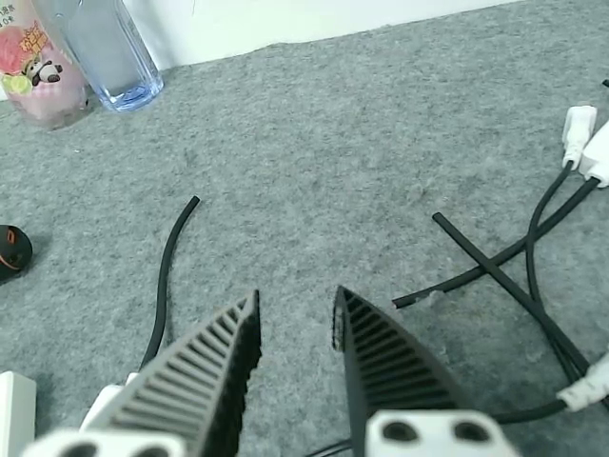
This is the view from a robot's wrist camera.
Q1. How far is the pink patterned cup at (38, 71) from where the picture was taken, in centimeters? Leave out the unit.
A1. 37.2

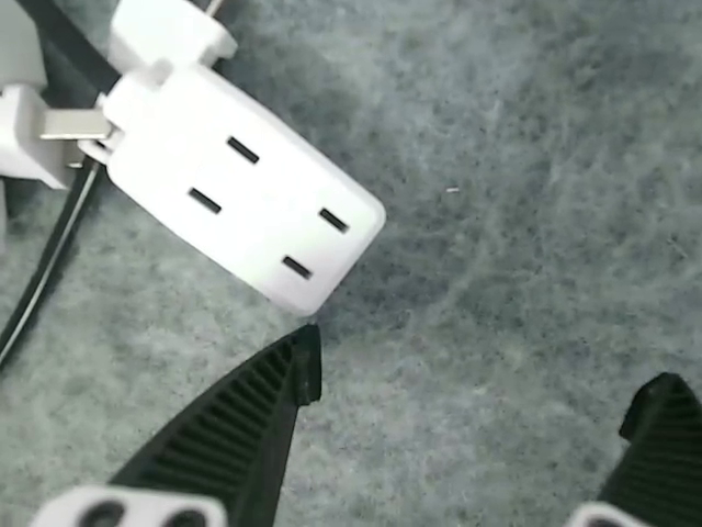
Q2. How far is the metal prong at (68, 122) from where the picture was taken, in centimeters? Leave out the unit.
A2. 10.5

